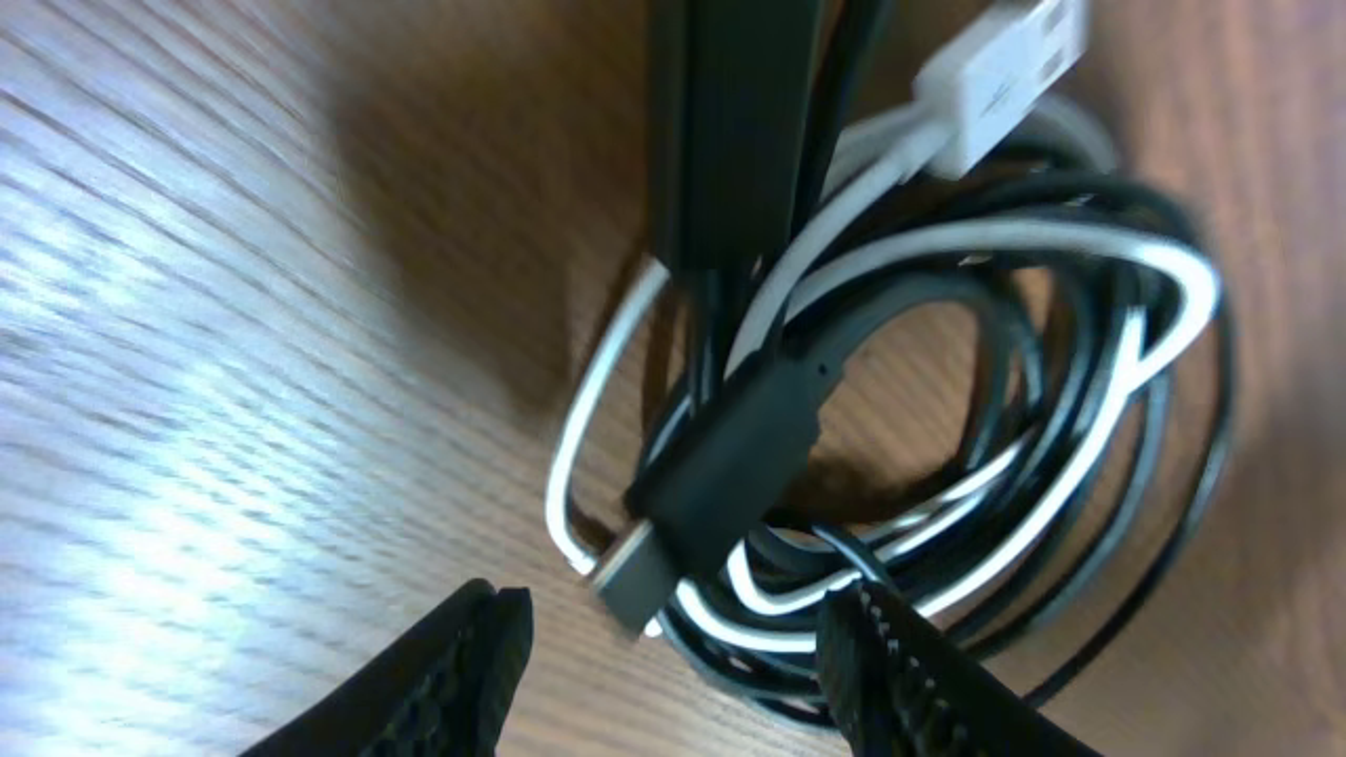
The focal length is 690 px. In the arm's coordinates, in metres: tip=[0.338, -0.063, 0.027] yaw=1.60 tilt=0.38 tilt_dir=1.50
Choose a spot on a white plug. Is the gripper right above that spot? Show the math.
White plug: pixel (1010, 62)
Going straight down, the gripper lands at: (595, 468)
Gap right in the image ≈ 0.049 m
Gap up in the image ≈ 0.070 m
Image right, in the arm's axes = (cos(yaw), sin(yaw)) = (cos(1.60), sin(1.60)) = (-0.029, 1.000)
Image up, in the arm's axes = (-sin(yaw), cos(yaw)) = (-1.000, -0.029)
Move = gap right × image right + gap up × image up = 0.049 × (-0.029, 1.000) + 0.070 × (-1.000, -0.029) = (-0.071, 0.047) m
Target = tip + move = (0.338, -0.063) + (-0.071, 0.047) = (0.267, -0.016) m
Length of the move = √((-0.071)² + 0.047²) = 0.085 m
Lined up (within 0.02 m)? 0.085 ≥ 0.02, so no
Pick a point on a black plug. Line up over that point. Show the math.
Black plug: pixel (724, 463)
Going straight down, the gripper lands at: (595, 468)
Gap right in the image ≈ 0.010 m
Gap up in the image ≈ 0.020 m
Image right, in the arm's axes = (cos(yaw), sin(yaw)) = (cos(1.60), sin(1.60)) = (-0.029, 1.000)
Image up, in the arm's axes = (-sin(yaw), cos(yaw)) = (-1.000, -0.029)
Move = gap right × image right + gap up × image up = 0.010 × (-0.029, 1.000) + 0.020 × (-1.000, -0.029) = (-0.020, 0.009) m
Target = tip + move = (0.338, -0.063) + (-0.020, 0.009) = (0.318, -0.054) m
Length of the move = √((-0.020)² + 0.009²) = 0.022 m
Already lined up (within 0.02 m)? 0.022 ≥ 0.02, so no
